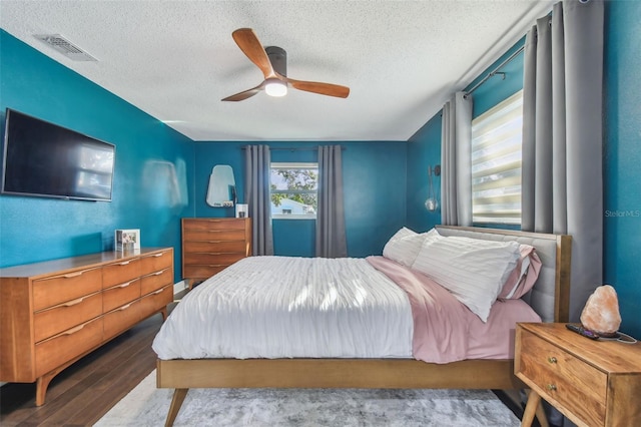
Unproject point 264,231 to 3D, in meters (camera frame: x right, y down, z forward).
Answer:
(-0.94, 0.30, 4.60)

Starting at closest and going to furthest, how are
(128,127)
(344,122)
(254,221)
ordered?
(128,127), (344,122), (254,221)

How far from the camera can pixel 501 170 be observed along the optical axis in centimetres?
225

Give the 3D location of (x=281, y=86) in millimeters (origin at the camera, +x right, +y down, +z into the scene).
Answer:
(-294, -966, 2070)

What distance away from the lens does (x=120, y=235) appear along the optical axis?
8.94ft

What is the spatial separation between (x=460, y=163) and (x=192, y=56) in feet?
8.20

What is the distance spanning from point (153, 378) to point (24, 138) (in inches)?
75.6

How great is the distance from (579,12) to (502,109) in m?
0.84

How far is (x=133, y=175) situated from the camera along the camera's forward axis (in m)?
3.16

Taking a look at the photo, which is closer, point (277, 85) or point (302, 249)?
point (277, 85)

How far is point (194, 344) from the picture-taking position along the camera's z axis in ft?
4.75

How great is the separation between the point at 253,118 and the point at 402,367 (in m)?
3.24

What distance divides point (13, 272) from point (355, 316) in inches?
83.7

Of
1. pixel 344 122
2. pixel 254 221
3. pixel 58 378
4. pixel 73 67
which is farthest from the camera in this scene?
pixel 254 221

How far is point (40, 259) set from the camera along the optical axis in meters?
2.09

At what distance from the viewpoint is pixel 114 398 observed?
1706 mm

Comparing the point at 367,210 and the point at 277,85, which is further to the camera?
the point at 367,210

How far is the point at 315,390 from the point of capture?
1.76 meters

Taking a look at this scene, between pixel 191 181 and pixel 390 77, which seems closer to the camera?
pixel 390 77

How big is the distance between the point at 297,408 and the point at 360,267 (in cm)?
123

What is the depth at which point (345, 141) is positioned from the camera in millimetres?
4750

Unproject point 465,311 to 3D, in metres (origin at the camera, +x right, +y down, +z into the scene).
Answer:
(0.80, 0.54, 1.50)

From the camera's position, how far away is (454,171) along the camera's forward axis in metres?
2.73
